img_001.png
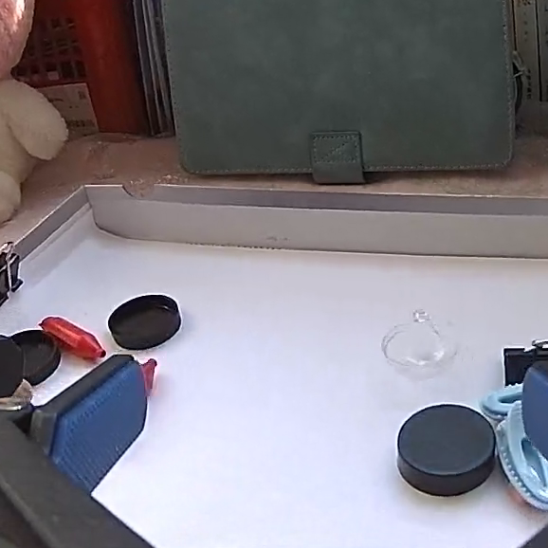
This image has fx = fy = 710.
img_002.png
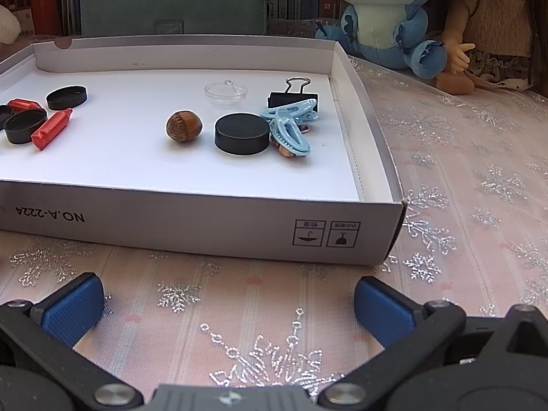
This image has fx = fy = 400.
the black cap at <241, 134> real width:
3 cm.
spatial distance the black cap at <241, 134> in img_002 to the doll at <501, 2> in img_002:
34 cm.
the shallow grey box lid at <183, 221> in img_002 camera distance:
16 cm.
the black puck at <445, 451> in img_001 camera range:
22 cm.
